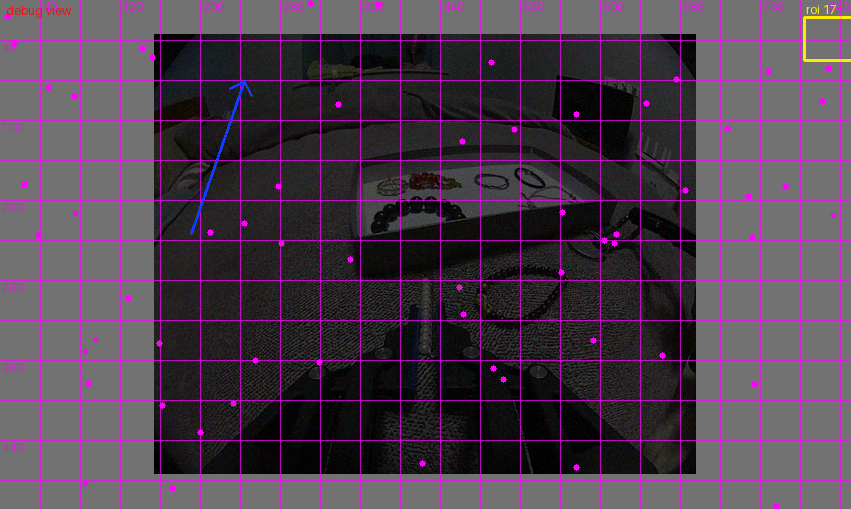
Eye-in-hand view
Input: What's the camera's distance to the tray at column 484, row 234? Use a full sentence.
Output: The tray at column 484, row 234 lies at roughly 15.1cm from the camera.
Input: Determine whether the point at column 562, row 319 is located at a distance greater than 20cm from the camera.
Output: no
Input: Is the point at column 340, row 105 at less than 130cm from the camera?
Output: yes
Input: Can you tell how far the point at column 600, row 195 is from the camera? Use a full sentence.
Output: The distance between the lens and the point at column 600, row 195 is 20.7cm.
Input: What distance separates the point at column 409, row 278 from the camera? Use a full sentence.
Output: The z-distance from the camera to the point at column 409, row 278 is 14.6cm.
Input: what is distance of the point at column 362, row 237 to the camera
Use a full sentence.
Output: In camera coordinates, the point at column 362, row 237 has a depth of 13.0cm.
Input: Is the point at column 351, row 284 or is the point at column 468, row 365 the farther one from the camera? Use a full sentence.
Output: In terms of distance to the camera, between the point at column 351, row 284 and the point at column 468, row 365 the larger belongs to the point at column 351, row 284.
